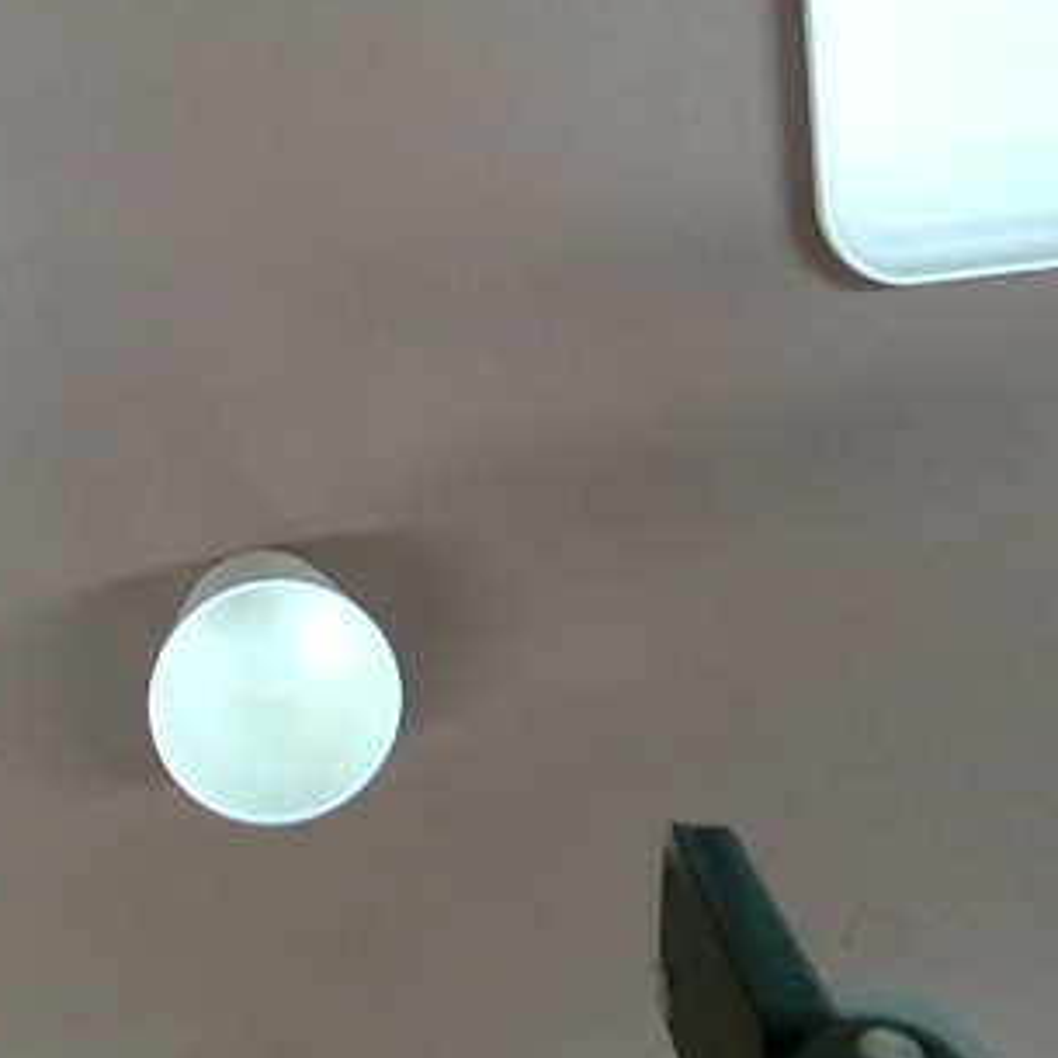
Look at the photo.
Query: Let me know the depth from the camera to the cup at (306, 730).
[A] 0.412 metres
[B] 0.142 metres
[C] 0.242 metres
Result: A
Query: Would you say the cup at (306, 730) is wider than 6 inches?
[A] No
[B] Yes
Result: A
